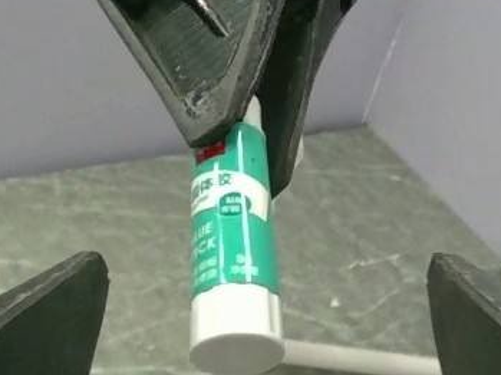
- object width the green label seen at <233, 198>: 1.8 centimeters.
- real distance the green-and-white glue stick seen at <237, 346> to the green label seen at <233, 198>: 3.4 centimeters.
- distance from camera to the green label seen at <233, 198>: 14.1 centimeters.
